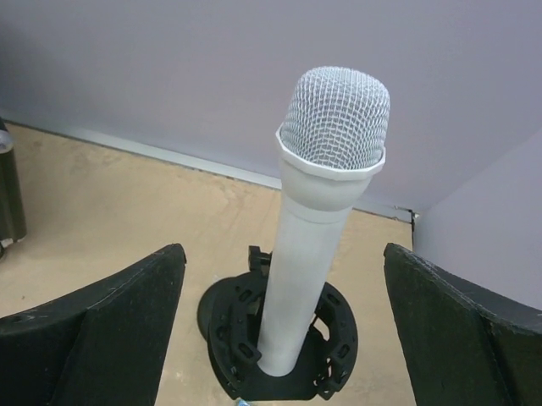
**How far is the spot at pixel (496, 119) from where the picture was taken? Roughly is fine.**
around 19 inches

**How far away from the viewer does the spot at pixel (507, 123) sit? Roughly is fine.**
around 19 inches

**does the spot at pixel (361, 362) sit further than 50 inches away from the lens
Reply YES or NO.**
NO

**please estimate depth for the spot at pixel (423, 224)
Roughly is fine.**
around 28 inches

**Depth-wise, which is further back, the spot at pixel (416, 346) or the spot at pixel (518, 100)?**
the spot at pixel (518, 100)

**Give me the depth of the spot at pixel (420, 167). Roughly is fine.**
around 24 inches

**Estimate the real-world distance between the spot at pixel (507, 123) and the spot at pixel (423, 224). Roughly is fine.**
around 11 inches

